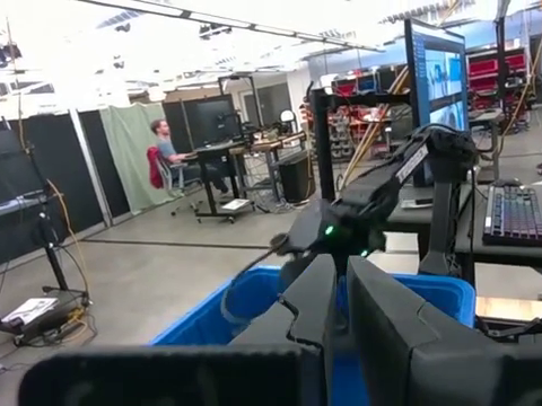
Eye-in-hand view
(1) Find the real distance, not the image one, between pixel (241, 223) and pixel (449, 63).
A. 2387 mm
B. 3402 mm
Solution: B.
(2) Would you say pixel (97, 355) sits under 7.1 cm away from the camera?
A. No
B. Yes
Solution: B.
